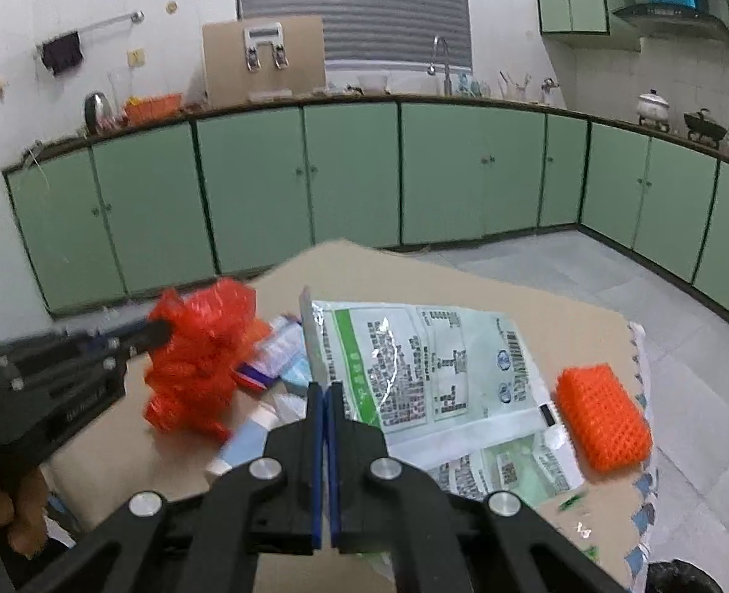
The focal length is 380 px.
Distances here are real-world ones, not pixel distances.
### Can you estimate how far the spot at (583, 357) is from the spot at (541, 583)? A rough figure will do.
approx 42 centimeters

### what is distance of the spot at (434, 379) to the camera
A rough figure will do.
Somewhere near 15 centimeters.

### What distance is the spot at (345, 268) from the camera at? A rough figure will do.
About 61 centimeters.

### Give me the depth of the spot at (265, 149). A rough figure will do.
I'd say 143 centimeters.

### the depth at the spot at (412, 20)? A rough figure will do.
Its depth is about 180 centimeters.

